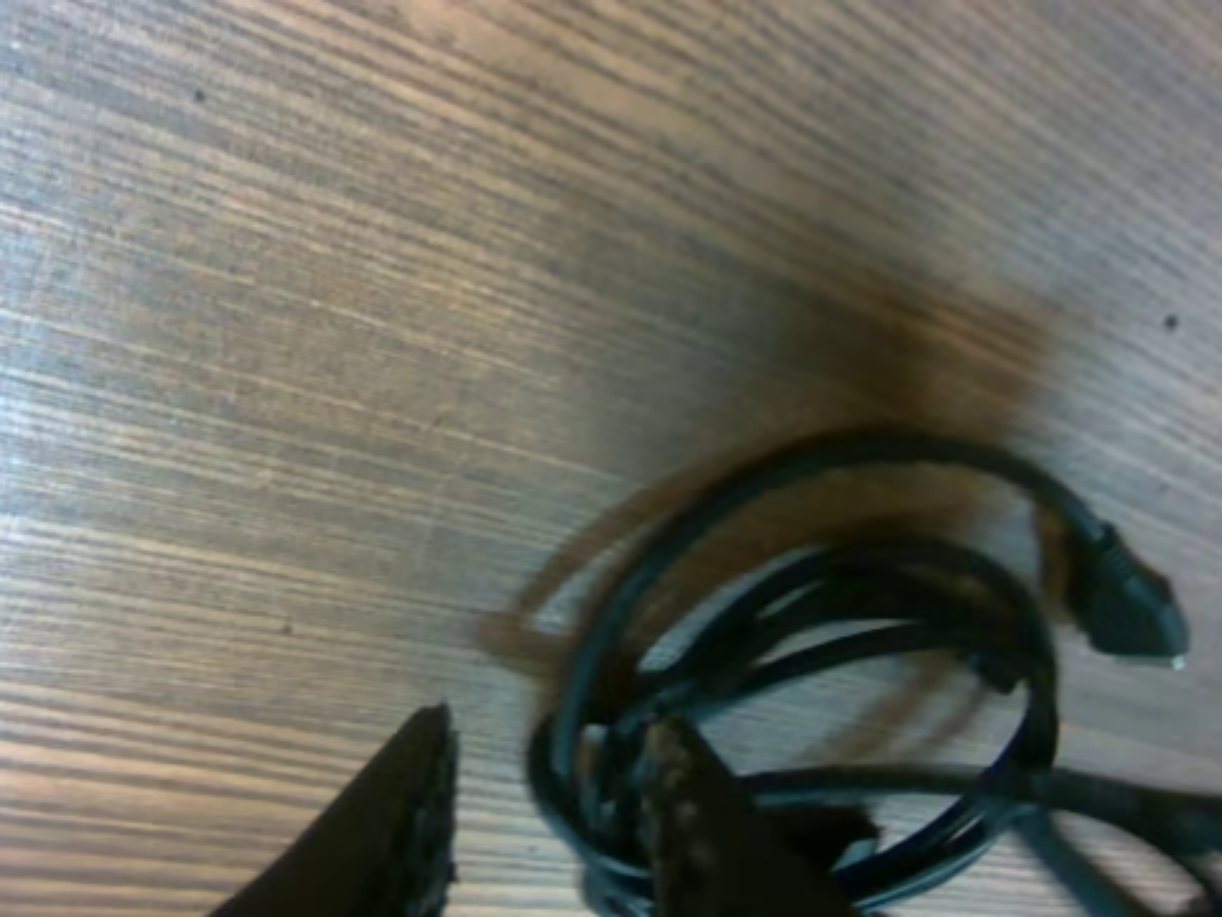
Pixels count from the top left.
how wide the smaller plug near [1123, 602] is in mm?
Answer: 22
